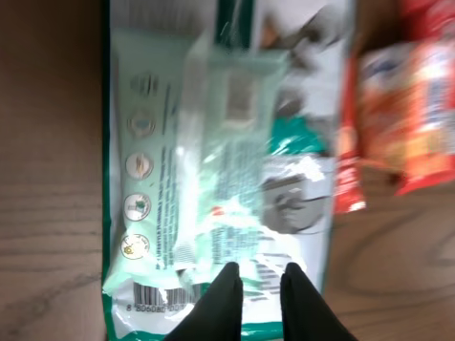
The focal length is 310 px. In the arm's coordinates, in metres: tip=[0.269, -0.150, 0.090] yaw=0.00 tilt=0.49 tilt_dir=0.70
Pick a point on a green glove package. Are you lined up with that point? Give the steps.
Green glove package: pixel (219, 187)
Spot straight below the gripper: (208, 219)
Offset right in the image ≈ 0.006 m
Offset up in the image ≈ 0.015 m
Image right, in the arm's axes = (cos(yaw), sin(yaw)) = (cos(0.00), sin(0.00)) = (1.000, 0.000)
Image up, in the arm's axes = (-sin(yaw), cos(yaw)) = (0.000, 1.000)
Move = offset right × image right + offset up × image up = 0.006 × (1.000, 0.000) + 0.015 × (0.000, 1.000) = (0.006, 0.015) m
Target = tip + move = (0.269, -0.150) + (0.006, 0.015) = (0.275, -0.135) m
Distance to move = √(0.006² + 0.015²) = 0.016 m
Lined up (within 0.02 m)? 0.016 < 0.02, so yes
